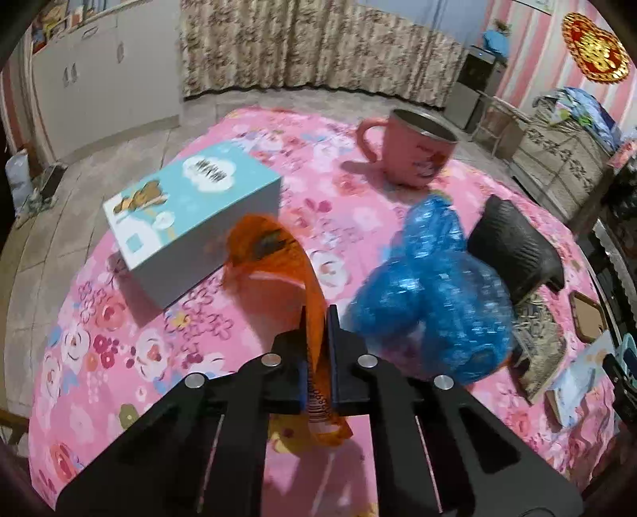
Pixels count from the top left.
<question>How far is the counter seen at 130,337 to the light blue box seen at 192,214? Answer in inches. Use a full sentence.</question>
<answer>In the real scene, the counter seen at 130,337 and the light blue box seen at 192,214 are separated by 3.4 inches, point to point.</answer>
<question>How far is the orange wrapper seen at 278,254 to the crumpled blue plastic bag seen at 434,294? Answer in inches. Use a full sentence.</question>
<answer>In the real scene, the orange wrapper seen at 278,254 and the crumpled blue plastic bag seen at 434,294 are separated by 3.5 inches, point to point.</answer>
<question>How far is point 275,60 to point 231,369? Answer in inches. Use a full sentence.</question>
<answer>In the real scene, point 275,60 and point 231,369 are separated by 85.6 inches, point to point.</answer>
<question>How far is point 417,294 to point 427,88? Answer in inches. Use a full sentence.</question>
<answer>In the real scene, point 417,294 and point 427,88 are separated by 115.9 inches, point to point.</answer>
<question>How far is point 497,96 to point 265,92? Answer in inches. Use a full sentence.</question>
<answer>In the real scene, point 497,96 and point 265,92 are separated by 95.7 inches, point to point.</answer>
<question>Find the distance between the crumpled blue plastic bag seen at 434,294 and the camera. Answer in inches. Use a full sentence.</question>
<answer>The estimated depth of the crumpled blue plastic bag seen at 434,294 from the camera is 4.4 inches.</answer>
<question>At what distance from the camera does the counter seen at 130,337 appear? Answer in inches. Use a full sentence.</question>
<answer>The counter seen at 130,337 sits 4.4 inches from the camera.</answer>
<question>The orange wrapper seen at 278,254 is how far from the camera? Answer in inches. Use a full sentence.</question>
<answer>The distance between the lens and the orange wrapper seen at 278,254 is 5.6 inches.</answer>
